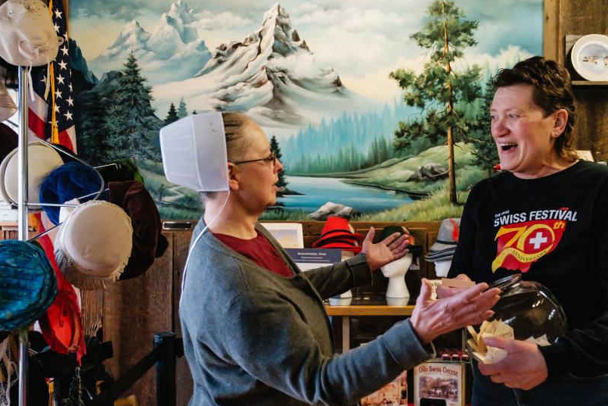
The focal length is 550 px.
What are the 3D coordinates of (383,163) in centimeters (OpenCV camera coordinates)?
(46, -22, 315)

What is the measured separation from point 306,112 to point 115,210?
5.59ft

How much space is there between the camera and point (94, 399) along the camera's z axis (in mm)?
1328

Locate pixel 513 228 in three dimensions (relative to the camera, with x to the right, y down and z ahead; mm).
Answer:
(564, 68, 1460)

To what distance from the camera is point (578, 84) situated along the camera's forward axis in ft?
9.36

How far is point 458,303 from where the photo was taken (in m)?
1.00

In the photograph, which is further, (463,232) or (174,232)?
(174,232)

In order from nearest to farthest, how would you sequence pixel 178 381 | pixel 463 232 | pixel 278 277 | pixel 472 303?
pixel 472 303, pixel 278 277, pixel 463 232, pixel 178 381

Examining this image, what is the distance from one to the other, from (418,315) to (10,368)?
4.61 feet

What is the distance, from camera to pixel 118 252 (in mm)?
1680

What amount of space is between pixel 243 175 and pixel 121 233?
57 centimetres

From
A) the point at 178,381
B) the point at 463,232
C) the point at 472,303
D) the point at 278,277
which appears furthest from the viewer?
the point at 178,381

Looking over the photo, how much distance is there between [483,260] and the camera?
154 centimetres

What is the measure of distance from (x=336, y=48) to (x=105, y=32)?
1354mm

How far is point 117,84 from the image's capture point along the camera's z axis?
3266 mm

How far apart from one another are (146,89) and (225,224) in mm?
2196

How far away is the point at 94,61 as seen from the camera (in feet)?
10.7

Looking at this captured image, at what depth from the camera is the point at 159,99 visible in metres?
3.25

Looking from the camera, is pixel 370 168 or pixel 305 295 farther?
pixel 370 168

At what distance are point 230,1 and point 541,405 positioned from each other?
2.70 m

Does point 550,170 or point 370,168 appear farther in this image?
point 370,168

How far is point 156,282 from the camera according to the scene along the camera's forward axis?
2.97 m

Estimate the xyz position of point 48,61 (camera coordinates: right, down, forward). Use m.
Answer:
(-0.80, -0.44, 1.75)
